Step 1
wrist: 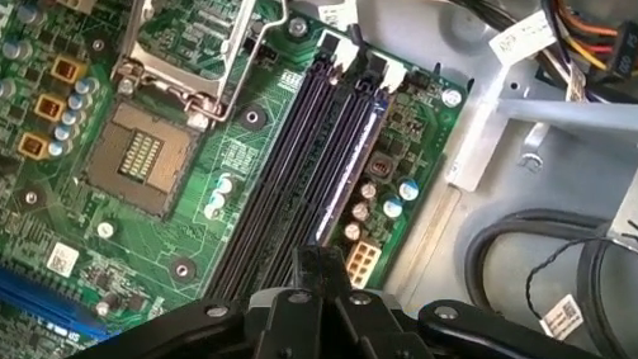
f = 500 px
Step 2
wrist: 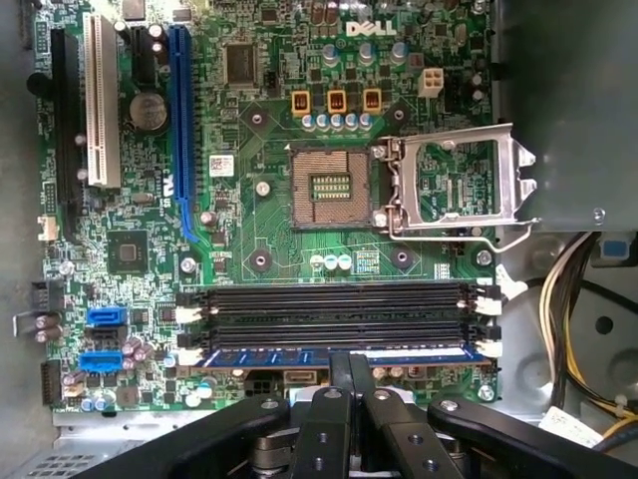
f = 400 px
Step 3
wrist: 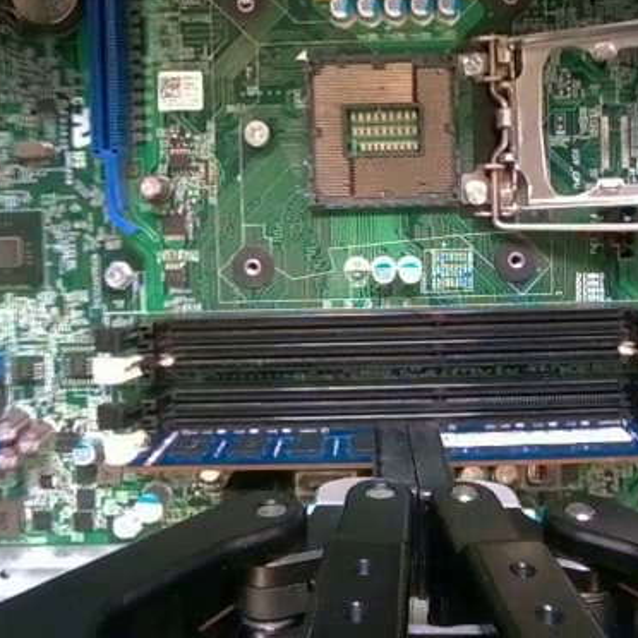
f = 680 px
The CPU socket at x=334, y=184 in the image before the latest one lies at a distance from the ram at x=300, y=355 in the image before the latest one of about 9cm.
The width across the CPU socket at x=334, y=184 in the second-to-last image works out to 4cm.
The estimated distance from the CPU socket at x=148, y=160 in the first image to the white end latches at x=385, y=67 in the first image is 11cm.
